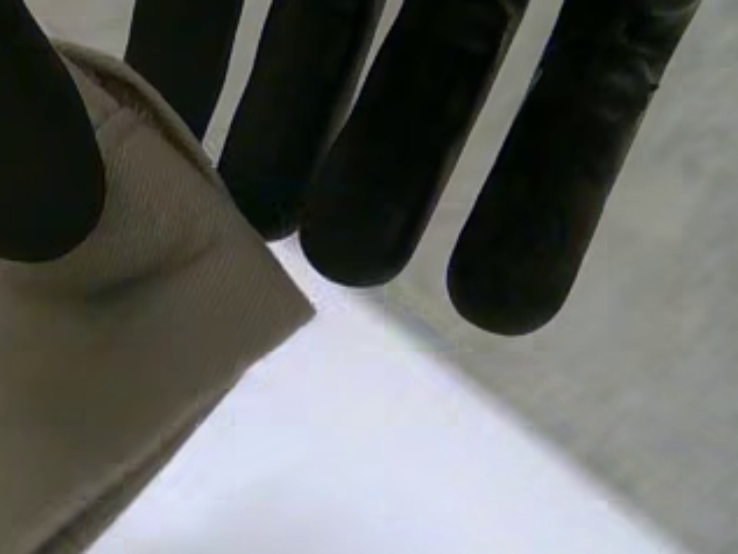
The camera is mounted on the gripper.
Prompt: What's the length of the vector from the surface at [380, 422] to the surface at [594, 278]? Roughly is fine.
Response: 17 centimetres.

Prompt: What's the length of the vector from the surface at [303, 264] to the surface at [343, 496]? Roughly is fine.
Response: 24 centimetres.

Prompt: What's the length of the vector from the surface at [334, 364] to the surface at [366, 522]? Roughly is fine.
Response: 14 centimetres.

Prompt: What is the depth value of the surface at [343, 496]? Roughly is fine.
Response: 45 centimetres.

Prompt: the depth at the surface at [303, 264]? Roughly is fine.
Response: 66 centimetres.

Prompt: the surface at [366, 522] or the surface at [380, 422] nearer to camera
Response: The surface at [366, 522].

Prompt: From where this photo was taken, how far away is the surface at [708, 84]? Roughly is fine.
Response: 57 centimetres.

